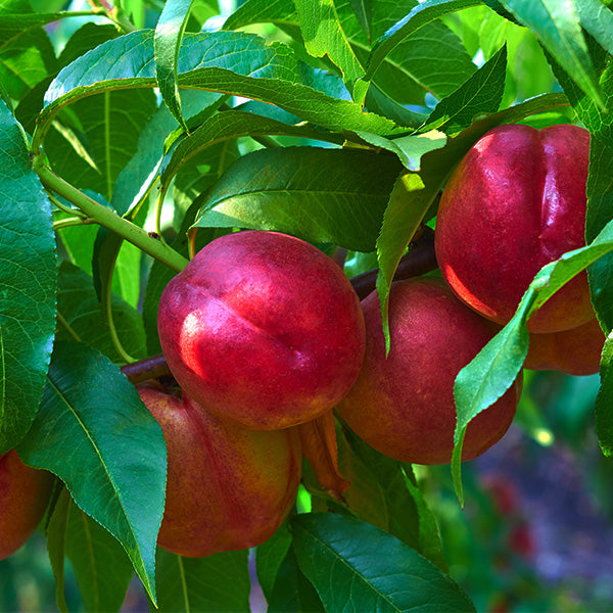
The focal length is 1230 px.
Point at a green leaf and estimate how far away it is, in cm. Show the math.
Pixel: (209, 74)
Edge pixels: (62, 71), (393, 126)
Span in pixels = sqrt((393 - 62)^2 + (126 - 71)^2) = 336 px
Physical span ≈ 11.2 cm
Depth = focal length * physical span / span in pixels = 1230 * 11.2 / 336 = 41.0 cm
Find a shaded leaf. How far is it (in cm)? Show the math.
Pixel: (102, 450)
Edge pixels: (57, 343), (153, 597)
Span in pixels = sqrt((153 - 57)^2 + (597 - 343)^2) = 272 px
Physical span ≈ 8.9 cm
Depth = focal length * physical span / span in pixels = 1230 * 8.9 / 272 = 40.2 cm
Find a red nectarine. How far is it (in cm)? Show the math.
Pixel: (262, 329)
Edge pixels: (168, 286), (356, 372)
Span in pixels = sqrt((356 - 168)^2 + (372 - 286)^2) = 207 px
Physical span ≈ 6.7 cm
Depth = focal length * physical span / span in pixels = 1230 * 6.7 / 207 = 39.8 cm
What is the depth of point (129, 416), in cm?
41.4
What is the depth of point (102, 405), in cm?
41.7
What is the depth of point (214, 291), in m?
0.402
